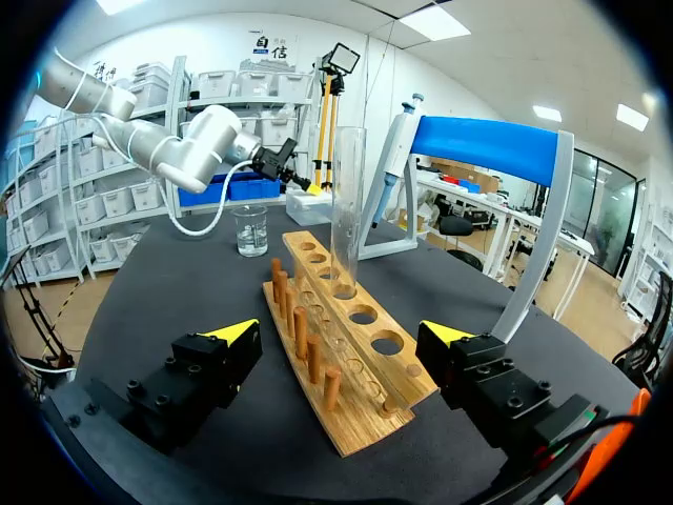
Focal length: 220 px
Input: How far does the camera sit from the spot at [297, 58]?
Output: 1.7 m
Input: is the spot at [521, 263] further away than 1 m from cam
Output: yes
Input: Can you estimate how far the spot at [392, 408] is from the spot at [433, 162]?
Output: 3.6 m
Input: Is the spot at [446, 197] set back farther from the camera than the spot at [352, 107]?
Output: yes
